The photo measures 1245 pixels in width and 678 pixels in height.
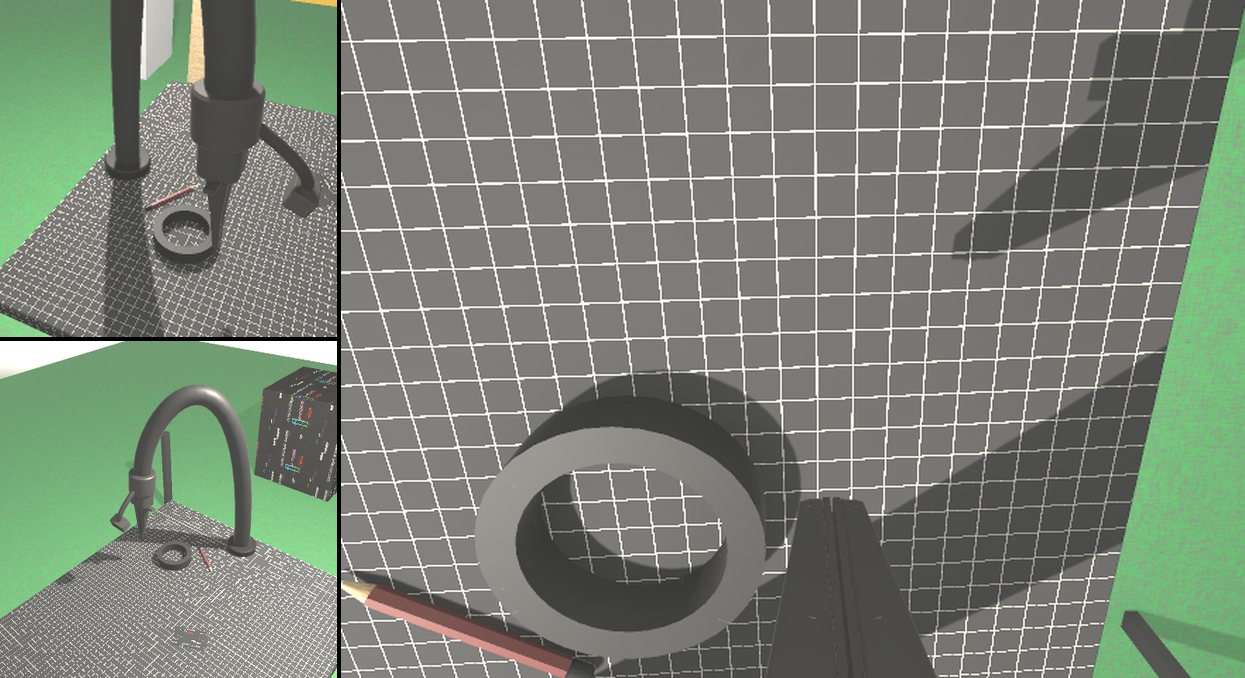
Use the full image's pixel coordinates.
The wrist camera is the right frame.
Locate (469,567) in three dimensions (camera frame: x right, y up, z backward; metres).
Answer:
(-0.134, -0.095, -0.224)

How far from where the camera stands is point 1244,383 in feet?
3.66

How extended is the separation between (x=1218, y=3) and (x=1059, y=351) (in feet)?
0.39

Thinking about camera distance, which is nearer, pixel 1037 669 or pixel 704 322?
pixel 704 322

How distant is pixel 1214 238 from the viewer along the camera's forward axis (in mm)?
1007

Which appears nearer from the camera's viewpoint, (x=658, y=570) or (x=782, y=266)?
(x=782, y=266)

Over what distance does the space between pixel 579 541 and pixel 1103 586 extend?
0.768 feet

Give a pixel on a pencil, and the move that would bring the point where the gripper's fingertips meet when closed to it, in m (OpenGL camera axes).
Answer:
[468, 630], offset (-0.145, -0.085, -0.109)

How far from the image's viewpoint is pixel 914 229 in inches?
7.33

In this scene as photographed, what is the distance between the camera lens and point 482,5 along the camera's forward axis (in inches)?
6.19

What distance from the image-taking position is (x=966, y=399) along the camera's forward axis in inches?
8.25

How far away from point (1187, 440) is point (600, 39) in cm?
138.2

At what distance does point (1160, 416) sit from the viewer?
1132 mm

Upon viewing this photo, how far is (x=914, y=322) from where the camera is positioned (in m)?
0.20

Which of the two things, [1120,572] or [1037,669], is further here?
[1120,572]

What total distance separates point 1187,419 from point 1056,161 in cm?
123.5

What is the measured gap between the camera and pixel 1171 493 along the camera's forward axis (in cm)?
120.1

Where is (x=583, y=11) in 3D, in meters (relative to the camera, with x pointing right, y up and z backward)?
(-0.062, 0.097, -0.159)
